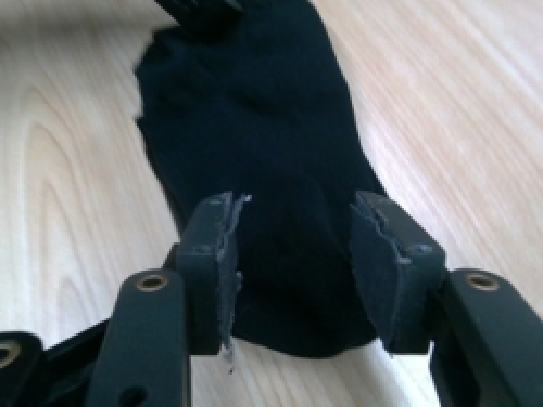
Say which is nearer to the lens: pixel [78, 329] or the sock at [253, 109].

Pixel [78, 329] is nearer.

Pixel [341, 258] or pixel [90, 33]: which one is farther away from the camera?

Probably pixel [90, 33].

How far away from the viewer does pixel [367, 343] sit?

Its depth is about 0.111 meters.

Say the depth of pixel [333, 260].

About 0.114 meters from the camera.

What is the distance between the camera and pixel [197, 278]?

Looks like 0.072 meters.

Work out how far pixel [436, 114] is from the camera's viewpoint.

0.159 meters from the camera.

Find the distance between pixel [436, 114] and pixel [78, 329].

Roughly 0.168 meters in a straight line.

